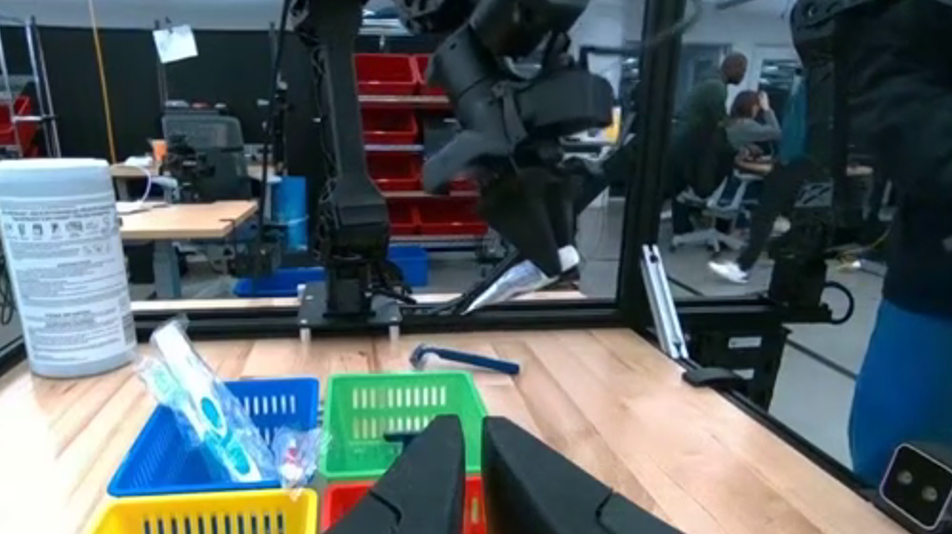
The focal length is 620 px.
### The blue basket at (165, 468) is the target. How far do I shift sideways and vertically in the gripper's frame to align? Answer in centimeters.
The gripper should go 17 cm left and 15 cm down.

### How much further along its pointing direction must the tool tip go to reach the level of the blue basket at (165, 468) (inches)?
Approximately 9 in.

